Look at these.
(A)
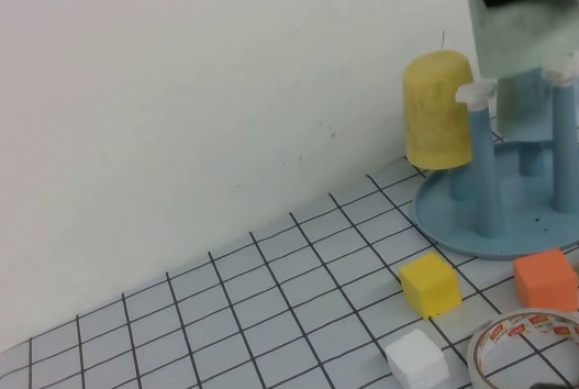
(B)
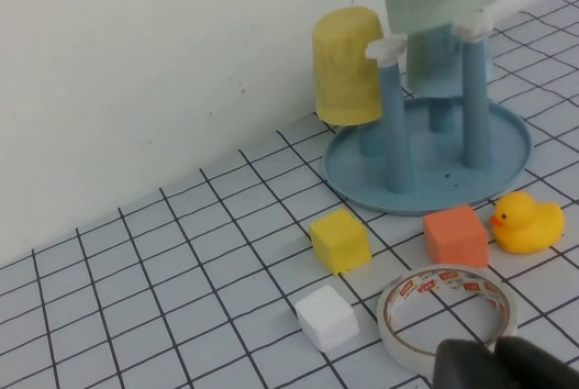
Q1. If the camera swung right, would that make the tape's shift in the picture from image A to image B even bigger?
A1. yes

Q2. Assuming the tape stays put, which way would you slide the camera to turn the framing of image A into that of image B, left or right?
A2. right

